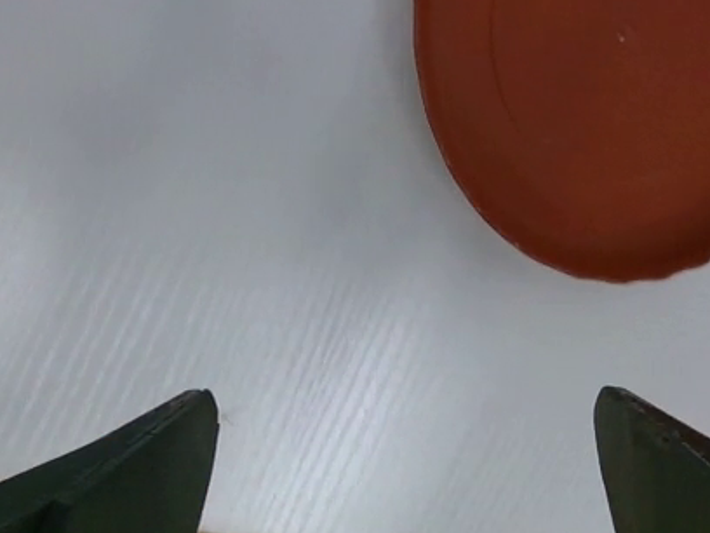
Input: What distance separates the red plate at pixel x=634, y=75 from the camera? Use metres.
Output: 0.238
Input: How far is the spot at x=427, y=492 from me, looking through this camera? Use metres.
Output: 0.253
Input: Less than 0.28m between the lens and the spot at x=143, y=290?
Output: Yes
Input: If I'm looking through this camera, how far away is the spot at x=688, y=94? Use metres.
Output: 0.244
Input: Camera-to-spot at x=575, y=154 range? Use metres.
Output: 0.238
